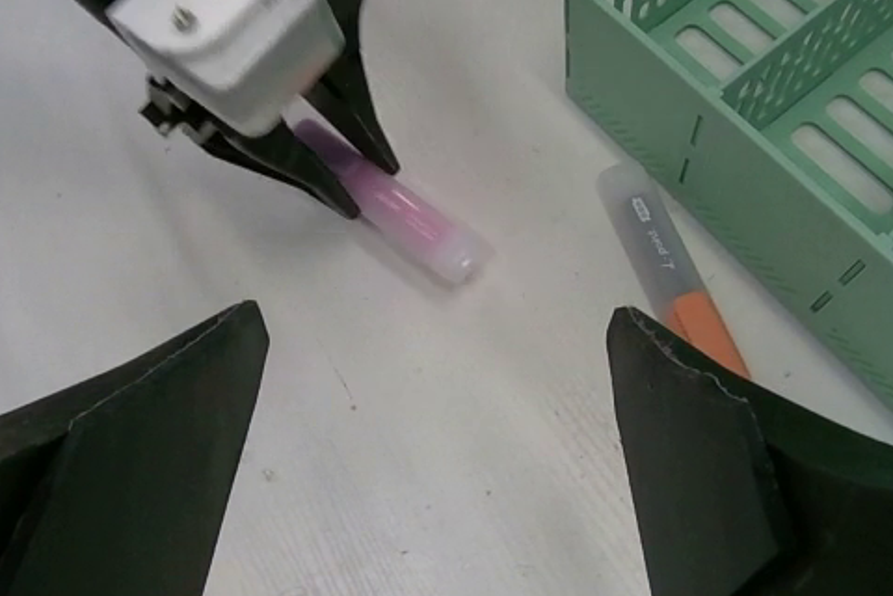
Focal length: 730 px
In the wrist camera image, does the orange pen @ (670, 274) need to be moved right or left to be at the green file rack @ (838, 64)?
right
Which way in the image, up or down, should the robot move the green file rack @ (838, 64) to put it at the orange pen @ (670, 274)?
down
